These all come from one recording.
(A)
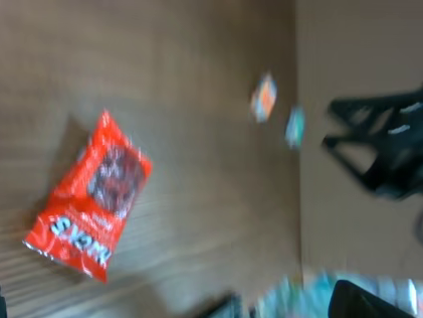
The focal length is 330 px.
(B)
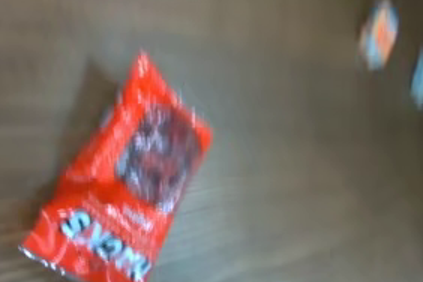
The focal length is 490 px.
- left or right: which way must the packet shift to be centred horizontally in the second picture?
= right
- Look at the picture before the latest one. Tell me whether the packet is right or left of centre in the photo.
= left
